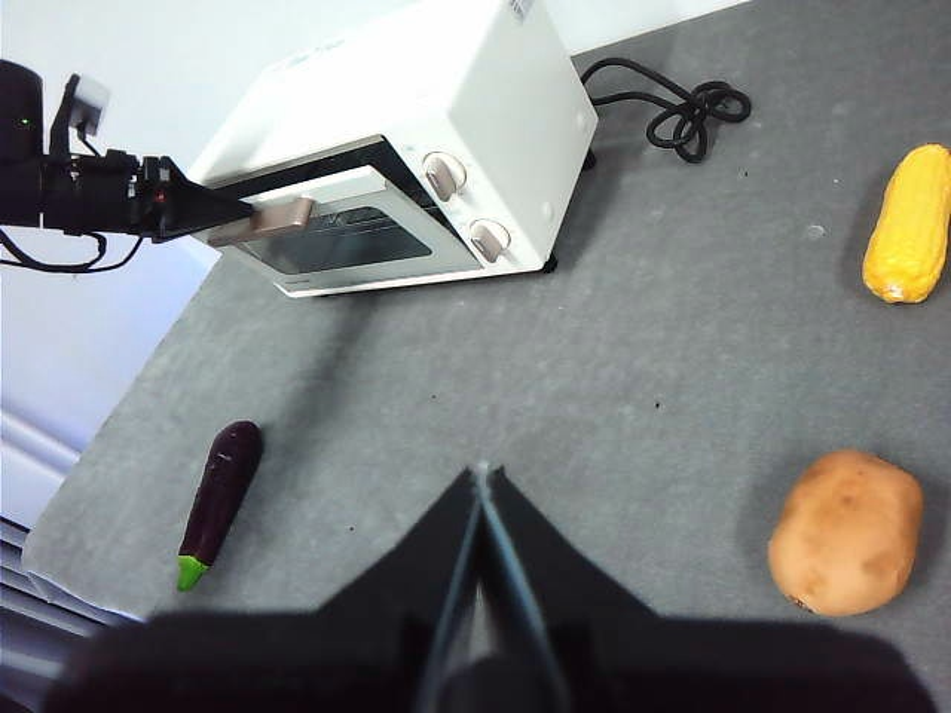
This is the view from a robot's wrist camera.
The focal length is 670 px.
how far should the hand go to the side and up or down to be in front of the potato at [847, 532]
In mm, please.
Right 177mm; down 128mm.
How far up or down in the gripper frame must the TCP shift to be aligned with the cream oven at [433, 104] (mm)?
Up 65mm.
Left or right of the claw is the cream oven at [433, 104]?
Left.
